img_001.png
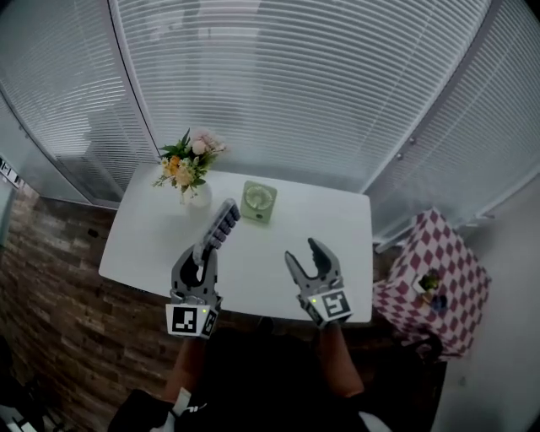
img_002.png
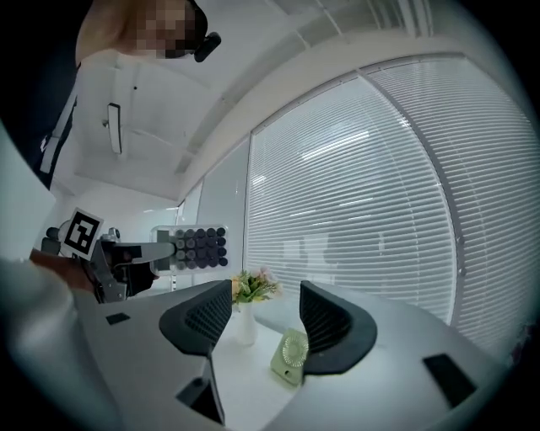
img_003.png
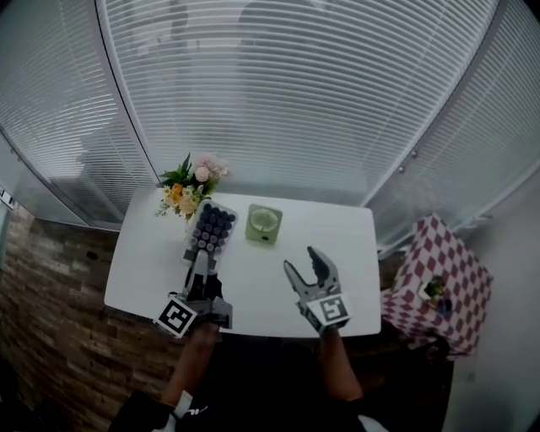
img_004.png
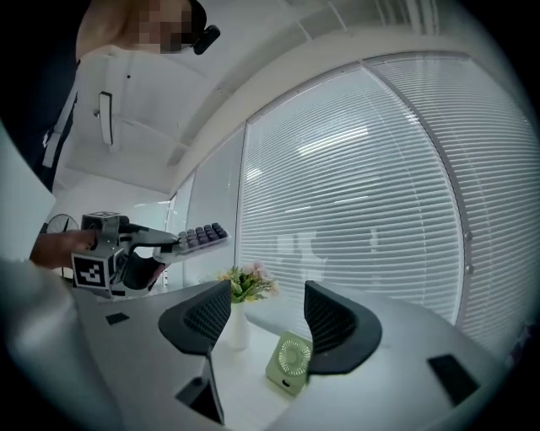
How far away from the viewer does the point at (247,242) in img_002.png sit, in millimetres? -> 842
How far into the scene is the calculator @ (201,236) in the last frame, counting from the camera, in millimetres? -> 213
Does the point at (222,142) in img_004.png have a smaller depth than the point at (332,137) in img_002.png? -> no
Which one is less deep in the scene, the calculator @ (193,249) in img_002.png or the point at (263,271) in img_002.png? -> calculator @ (193,249) in img_002.png
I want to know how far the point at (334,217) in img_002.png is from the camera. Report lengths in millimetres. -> 517
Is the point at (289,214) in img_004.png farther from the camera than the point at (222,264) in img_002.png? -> yes
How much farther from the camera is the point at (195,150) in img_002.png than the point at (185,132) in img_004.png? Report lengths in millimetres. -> 481
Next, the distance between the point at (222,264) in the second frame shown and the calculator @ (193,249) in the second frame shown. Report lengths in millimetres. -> 63
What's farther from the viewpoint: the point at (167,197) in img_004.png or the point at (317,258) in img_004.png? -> point at (167,197) in img_004.png
